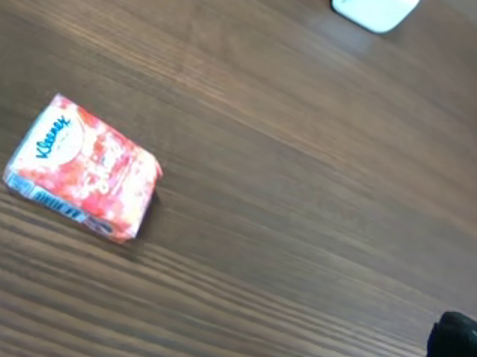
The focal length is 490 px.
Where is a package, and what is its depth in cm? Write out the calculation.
Position in the image: (82, 169)
Endpoints: (27, 136), (145, 211)
Size in pixels = √((145 - 27)² + (211 - 136)²) = 140 px
Real size ≈ 7.1 cm
Depth = focal length · real size / size in pixels = 490 · 7.1 / 140 = 24.9 cm
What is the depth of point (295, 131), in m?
0.40
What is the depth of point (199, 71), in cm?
37.1
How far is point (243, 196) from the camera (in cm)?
33.8
